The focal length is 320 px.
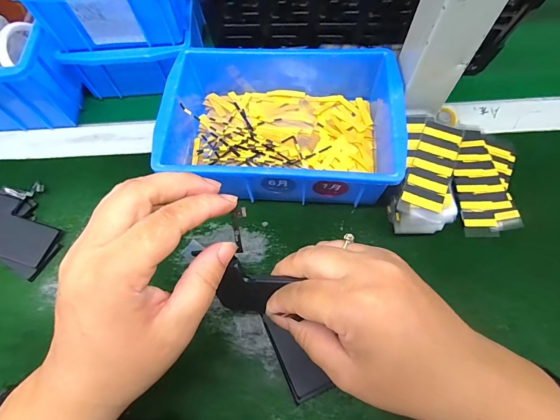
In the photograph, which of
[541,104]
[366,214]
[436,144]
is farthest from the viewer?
[541,104]

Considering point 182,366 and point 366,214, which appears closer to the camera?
point 182,366

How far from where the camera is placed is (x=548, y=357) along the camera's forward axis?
240 millimetres

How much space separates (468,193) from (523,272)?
8.0 centimetres

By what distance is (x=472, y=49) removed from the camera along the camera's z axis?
0.234 metres

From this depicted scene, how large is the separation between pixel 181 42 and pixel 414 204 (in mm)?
260

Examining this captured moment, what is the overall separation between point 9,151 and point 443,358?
16.76 inches

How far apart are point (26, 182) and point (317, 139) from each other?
0.944 ft

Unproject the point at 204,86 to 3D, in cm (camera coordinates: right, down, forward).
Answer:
(-7.8, -12.9, 33.3)

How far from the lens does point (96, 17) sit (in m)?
0.281

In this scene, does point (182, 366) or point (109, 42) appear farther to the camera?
point (109, 42)

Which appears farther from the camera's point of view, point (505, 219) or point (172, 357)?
point (505, 219)

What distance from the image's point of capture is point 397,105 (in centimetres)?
25.8

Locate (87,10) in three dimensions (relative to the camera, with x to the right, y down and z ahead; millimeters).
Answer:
(-165, -172, 275)

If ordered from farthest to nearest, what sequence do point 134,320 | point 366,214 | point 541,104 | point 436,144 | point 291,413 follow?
point 541,104
point 366,214
point 436,144
point 291,413
point 134,320

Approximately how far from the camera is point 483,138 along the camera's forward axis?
1.039 feet

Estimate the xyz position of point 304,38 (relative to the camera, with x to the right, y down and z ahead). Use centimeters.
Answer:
(2.5, -17.3, 32.1)

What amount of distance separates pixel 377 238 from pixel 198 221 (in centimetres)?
17.8

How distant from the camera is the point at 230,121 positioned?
313mm

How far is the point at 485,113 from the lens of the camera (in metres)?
0.335

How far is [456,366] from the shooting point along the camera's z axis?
147mm

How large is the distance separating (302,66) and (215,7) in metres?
0.096

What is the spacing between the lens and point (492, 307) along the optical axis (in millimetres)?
256
